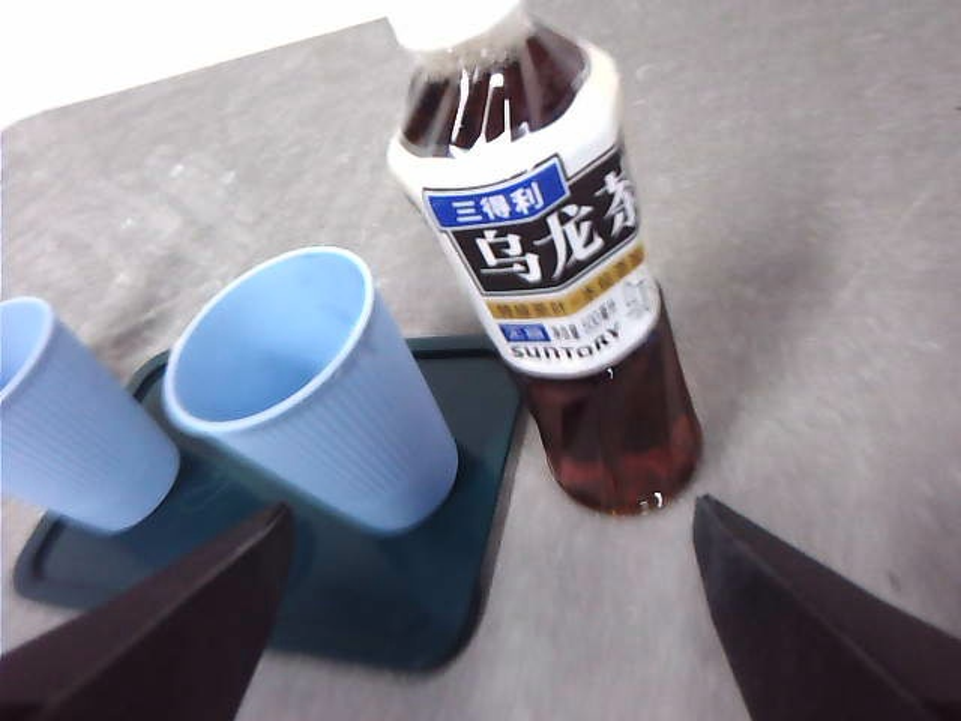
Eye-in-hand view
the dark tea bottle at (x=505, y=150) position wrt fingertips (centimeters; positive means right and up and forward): 0.2, 6.1, 5.4
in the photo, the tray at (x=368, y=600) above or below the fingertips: below
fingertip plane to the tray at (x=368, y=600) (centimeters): 12.3
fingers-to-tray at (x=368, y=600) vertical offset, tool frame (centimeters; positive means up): -12.4
